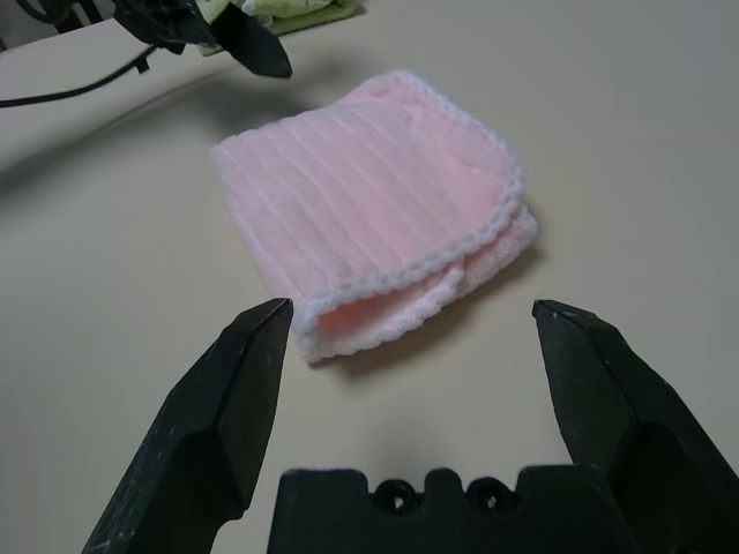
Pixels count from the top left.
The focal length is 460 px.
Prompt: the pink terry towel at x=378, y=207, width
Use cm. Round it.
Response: 14 centimetres

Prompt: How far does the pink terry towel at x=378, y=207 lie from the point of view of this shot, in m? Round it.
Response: 0.23 metres

